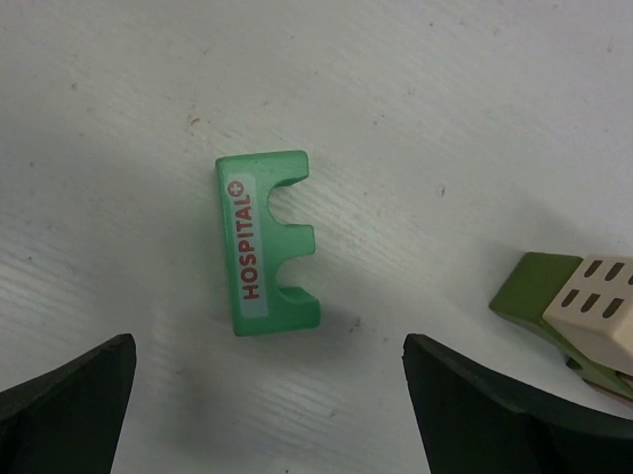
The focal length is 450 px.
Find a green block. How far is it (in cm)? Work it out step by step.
Position in the image: (265, 242)
Edges: (261, 154), (279, 331)
Size in the image = sqrt((279 - 261)^2 + (331 - 154)^2) = 178 px
True size ≈ 5.7 cm
Depth = focal length * true size / size in the image = 450 * 5.7 / 178 = 14.4 cm
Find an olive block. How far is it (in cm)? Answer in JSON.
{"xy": [536, 291], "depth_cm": 16.8}
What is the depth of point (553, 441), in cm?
7.0
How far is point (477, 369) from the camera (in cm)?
10.7
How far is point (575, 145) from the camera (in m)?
0.181
